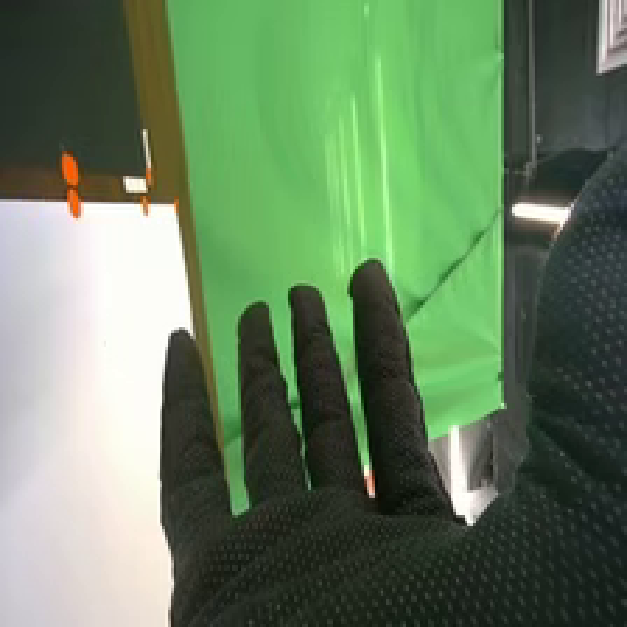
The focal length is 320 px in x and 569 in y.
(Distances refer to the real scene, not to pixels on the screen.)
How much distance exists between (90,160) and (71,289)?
77 mm

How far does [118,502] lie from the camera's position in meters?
0.264

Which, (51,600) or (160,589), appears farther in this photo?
(160,589)

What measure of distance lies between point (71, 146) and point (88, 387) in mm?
110

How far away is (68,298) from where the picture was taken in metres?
0.232

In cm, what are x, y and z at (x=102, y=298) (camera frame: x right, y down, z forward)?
(-18.3, -0.6, 26.9)

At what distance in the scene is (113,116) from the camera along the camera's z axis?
1.040ft

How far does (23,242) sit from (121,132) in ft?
0.498

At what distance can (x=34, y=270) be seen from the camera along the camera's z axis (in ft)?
0.677

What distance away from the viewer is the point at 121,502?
26.6 centimetres

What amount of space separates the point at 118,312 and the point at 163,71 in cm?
27.3

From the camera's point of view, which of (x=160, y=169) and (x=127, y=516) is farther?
(x=160, y=169)

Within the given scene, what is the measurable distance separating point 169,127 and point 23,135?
10.70 inches

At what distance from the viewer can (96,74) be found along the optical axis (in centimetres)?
29.6

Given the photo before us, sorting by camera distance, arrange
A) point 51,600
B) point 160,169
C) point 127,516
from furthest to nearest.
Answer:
1. point 160,169
2. point 127,516
3. point 51,600

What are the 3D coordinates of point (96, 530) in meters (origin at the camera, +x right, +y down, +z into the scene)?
(-0.166, 0.093, 0.236)

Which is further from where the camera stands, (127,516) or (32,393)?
(127,516)

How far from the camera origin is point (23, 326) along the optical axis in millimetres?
195

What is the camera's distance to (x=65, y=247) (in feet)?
0.767

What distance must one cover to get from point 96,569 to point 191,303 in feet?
0.883

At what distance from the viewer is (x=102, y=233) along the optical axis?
0.278m

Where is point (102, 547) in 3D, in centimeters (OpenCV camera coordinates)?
(-16.4, 10.2, 24.0)

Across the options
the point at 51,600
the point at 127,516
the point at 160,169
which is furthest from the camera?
the point at 160,169
